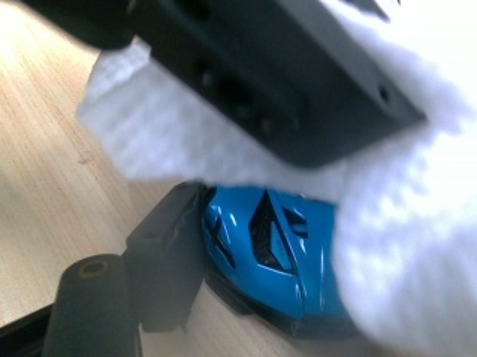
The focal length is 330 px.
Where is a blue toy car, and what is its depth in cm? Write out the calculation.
Location: (265, 227)
Endpoints: (268, 191), (283, 330)
Apparent span = sqrt((283 - 268)**2 + (330 - 191)**2) = 140 px
Actual span ~ 3.4 cm
Depth = focal length * actual span / apparent span = 330 * 3.4 / 140 = 8.0 cm
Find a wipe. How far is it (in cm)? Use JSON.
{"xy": [467, 197], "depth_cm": 5.1}
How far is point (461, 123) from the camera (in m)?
0.053
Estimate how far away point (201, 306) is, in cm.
9.6
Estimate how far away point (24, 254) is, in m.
0.105
